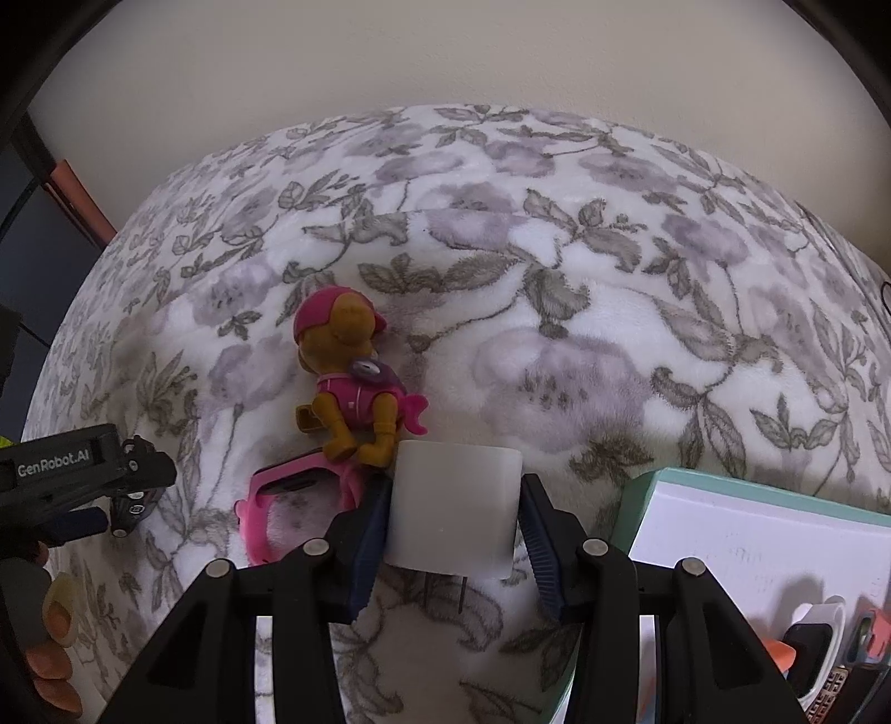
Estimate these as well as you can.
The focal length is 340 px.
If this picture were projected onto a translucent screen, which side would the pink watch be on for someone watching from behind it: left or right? Right.
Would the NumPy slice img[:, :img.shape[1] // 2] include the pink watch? Yes.
